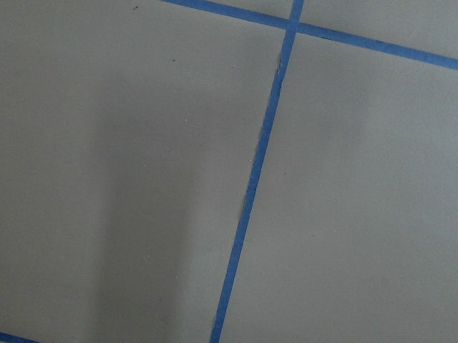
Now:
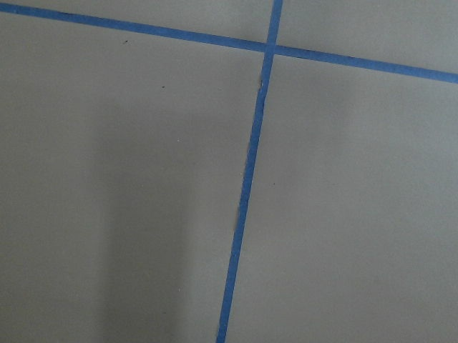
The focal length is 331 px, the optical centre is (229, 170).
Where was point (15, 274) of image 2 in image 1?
[6, 249]
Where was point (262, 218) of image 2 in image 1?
[270, 209]
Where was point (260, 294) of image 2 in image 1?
[261, 288]
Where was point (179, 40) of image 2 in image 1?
[193, 9]
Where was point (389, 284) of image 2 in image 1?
[397, 287]
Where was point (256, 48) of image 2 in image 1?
[277, 24]
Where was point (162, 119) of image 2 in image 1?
[169, 96]
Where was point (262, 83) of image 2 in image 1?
[280, 64]
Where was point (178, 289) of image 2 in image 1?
[176, 276]
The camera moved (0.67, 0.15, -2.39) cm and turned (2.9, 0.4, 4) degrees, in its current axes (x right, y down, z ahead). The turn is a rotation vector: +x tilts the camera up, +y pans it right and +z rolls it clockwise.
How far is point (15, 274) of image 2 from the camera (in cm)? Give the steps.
Same point in image 1: (6, 249)
Lens distortion: small
With the camera's turn undone = (6, 249) rotated by (-2.9, -0.4, -4) degrees = (6, 283)
Parallax in x = 6 - 15 = -9 px, too small to triangulate
Estimated depth ~ 37.5 cm
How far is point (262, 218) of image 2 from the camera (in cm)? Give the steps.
Same point in image 1: (270, 209)
Lens distortion: small
With the camera's turn undone = (270, 209) rotated by (-2.9, -0.4, -4) degrees = (271, 223)
Parallax in x = 271 - 262 = 9 px, too small to triangulate
Estimated depth ~ 36.8 cm
